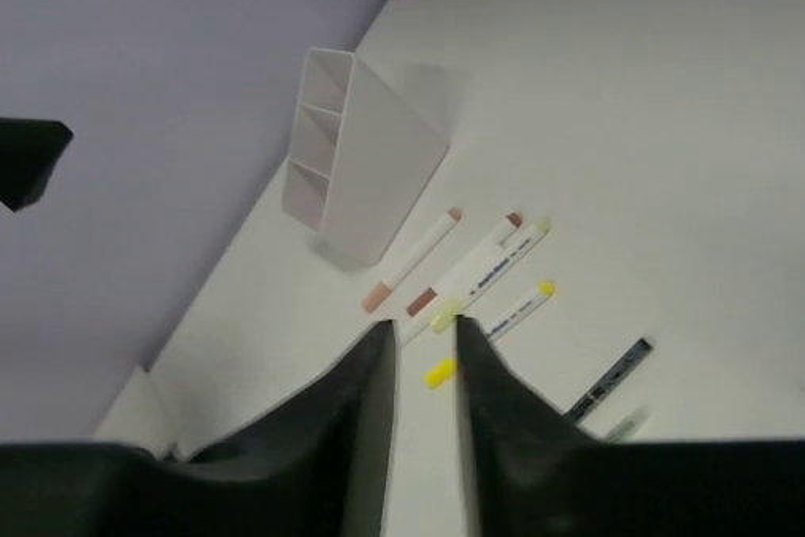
Q: Hey, how wide's the white organizer box in cm? Tell me briefly.
A: 13.8 centimeters, roughly.
